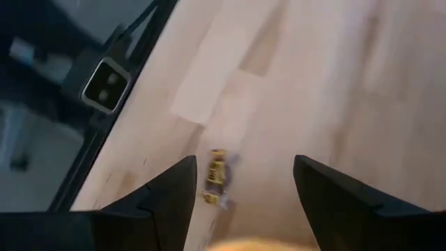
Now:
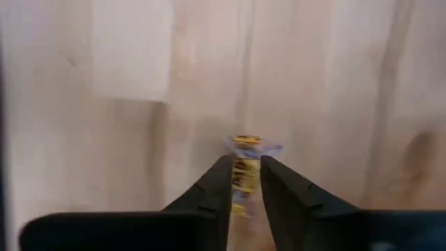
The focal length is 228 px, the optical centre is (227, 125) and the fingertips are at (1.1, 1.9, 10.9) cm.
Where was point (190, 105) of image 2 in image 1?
[216, 130]
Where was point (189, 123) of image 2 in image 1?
[213, 140]
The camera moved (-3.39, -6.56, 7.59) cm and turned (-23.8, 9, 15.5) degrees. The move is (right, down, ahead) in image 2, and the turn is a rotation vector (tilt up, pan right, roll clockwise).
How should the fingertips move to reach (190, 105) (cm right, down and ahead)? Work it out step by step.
Match in image 1: (216, 130)
Lens distortion: small
Corrected for the turn = (216, 130) rotated by (23.8, -9, -15.5) degrees = (165, 39)
Parallax in y = 39 - 105 = -66 px
Pixels from centre = 39 - 125 = -86 px
Depth = (focal length * move down - pixels from centre * move ahead) / parallax = (228 * (-6.56) - (-86) * 7.59) / (-66) = (-1495.68 - (-652.74)) / (-66) = -842.94 / (-66) = 12.8 cm
Right of the camera = (x - centre x) * depth / focal length = (190 - 227) * 12.8 / 228 = -2.1 cm
Down from the camera = (y - centre y) * depth / focal length = (105 - 125) * 12.8 / 228 = -1.1 cm
Offset = (right, down, depth) - fingertips = (-2.1, -1.1, 12.8) - (1.1, 1.9, 10.9) = (-3.2, -3.0, 1.9) cm
Is that point where the fingertips would close? no
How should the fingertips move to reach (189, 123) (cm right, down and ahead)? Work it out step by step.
Match in image 1: (213, 140)
Lens distortion: small
Corrected for the turn = (213, 140) rotated by (23.8, -9, -15.5) degrees = (166, 51)
Parallax in y = 51 - 123 = -72 px
Pixels from centre = 51 - 125 = -74 px
Depth = (focal length * move down - pixels from centre * move ahead) / parallax = (228 * (-6.56) - (-74) * 7.59) / (-72) = (-1495.68 - (-561.66)) / (-72) = -934.02 / (-72) = 13.0 cm
Right of the camera = (x - centre x) * depth / focal length = (189 - 227) * 13.0 / 228 = -2.2 cm
Down from the camera = (y - centre y) * depth / focal length = (123 - 125) * 13.0 / 228 = -0.1 cm
Offset = (right, down, depth) - fingertips = (-2.2, -0.1, 13.0) - (1.1, 1.9, 10.9) = (-3.3, -2.0, 2.1) cm
Is that point where the fingertips would close? no
